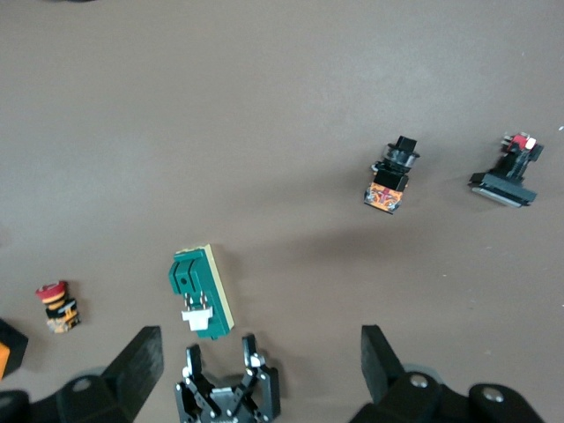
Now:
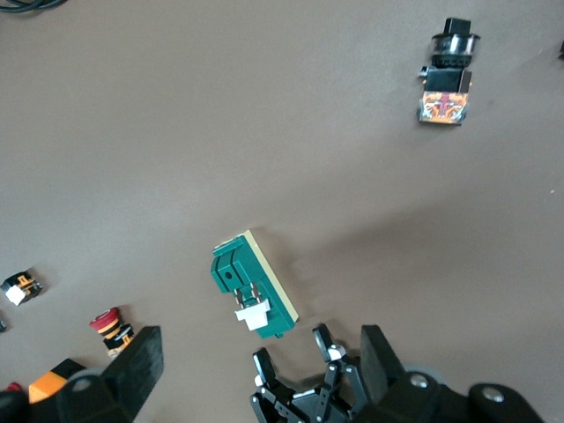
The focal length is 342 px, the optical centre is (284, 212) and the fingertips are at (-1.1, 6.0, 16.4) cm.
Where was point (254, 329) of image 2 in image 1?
[195, 330]
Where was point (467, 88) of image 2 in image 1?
[403, 188]
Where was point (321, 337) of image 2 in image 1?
[247, 345]
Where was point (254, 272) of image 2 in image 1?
[206, 282]
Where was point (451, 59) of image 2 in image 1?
[396, 166]
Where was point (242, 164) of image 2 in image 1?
[217, 189]
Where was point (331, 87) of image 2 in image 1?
[306, 152]
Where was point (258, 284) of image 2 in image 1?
[207, 292]
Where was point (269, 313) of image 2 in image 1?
[210, 319]
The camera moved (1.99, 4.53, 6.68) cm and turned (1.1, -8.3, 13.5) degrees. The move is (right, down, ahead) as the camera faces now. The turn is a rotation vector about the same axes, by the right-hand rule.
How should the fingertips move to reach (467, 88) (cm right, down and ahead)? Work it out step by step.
Same point in image 1: (403, 188)
Lens distortion: small
Corrected for the turn = (403, 188) rotated by (-1.1, 8.3, -13.5) degrees = (452, 158)
Disparity in y = 158 − 88 = 70 px
Pixels from centre = 158 − 212 = -54 px
Depth = (focal length × move down − pixels from centre × move ahead) ÷ disparity = (342 × 4.53 − (-54) × 6.68) ÷ 70 = (1549.26 − (-360.72)) ÷ 70 = 1909.98 ÷ 70 = 27.3 cm
Right of the camera ≈ 14.8 cm
Down from the camera ≈ -10.1 cm
From the fingertips = (right, down, depth) − fingertips = (14.8, -10.1, 27.3) − (-1.1, 6.0, 16.4) = (15.9, -16.1, 10.9) cm
If I closed now, would that point be between the fingertips? no
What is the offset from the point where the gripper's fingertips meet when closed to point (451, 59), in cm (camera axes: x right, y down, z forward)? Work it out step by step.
Same point in image 1: (396, 166)
Lens distortion: small
Corrected for the turn = (396, 166) rotated by (-1.1, 8.3, -13.5) degrees = (439, 138)
Disparity in y = 138 − 59 = 79 px
Pixels from centre = 138 − 212 = -74 px
Depth = (focal length × move down − pixels from centre × move ahead) ÷ disparity = (342 × 4.53 − (-74) × 6.68) ÷ 79 = (1549.26 − (-494.32)) ÷ 79 = 2043.58 ÷ 79 = 25.9 cm
Right of the camera ≈ 12.8 cm
Down from the camera ≈ -11.7 cm
From the fingertips = (right, down, depth) − fingertips = (12.8, -11.7, 25.9) − (-1.1, 6.0, 16.4) = (13.9, -17.7, 9.5) cm
If I closed now, would that point be between the fingertips? no
